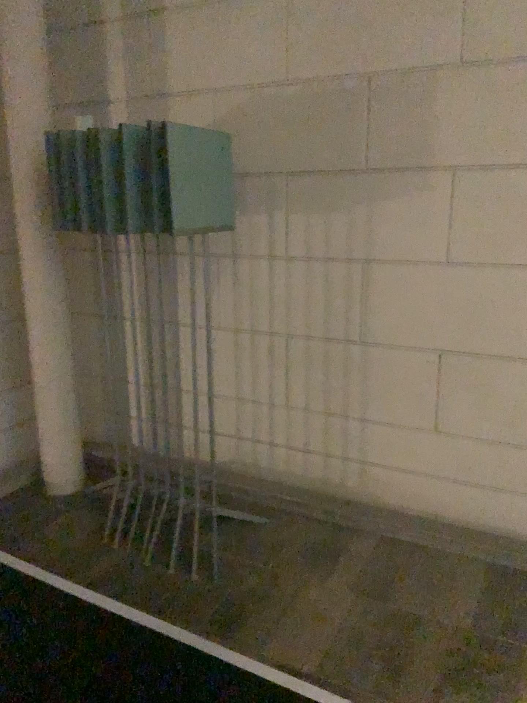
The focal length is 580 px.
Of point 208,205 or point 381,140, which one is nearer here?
point 208,205

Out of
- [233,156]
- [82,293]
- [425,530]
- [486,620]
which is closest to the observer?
[486,620]

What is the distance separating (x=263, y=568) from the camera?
2.50 metres

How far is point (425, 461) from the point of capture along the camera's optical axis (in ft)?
9.24

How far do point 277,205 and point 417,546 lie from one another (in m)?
1.73

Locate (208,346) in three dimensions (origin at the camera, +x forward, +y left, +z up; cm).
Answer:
(322, 30, -1)

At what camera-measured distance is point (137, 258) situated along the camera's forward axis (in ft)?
10.8

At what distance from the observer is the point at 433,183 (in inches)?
99.6

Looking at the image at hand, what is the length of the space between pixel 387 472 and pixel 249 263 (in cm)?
127

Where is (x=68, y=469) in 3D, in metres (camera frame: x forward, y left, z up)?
(3.11, 1.03, -0.67)

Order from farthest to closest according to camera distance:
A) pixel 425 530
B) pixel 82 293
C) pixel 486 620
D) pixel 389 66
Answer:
1. pixel 82 293
2. pixel 425 530
3. pixel 389 66
4. pixel 486 620

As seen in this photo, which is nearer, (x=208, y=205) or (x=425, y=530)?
(x=208, y=205)

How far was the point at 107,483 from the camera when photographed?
10.2ft

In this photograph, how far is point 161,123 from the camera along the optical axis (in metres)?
2.32

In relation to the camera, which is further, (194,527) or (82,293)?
(82,293)

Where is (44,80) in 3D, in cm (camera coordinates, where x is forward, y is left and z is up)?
(275, 103, 124)

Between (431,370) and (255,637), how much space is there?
54.3 inches

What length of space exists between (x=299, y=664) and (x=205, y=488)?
1.32 meters

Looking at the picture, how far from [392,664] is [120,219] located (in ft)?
6.25

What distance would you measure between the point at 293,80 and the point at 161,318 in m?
1.43

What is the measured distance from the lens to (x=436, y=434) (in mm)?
2764

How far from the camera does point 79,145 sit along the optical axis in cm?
239

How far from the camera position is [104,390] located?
12.0 ft
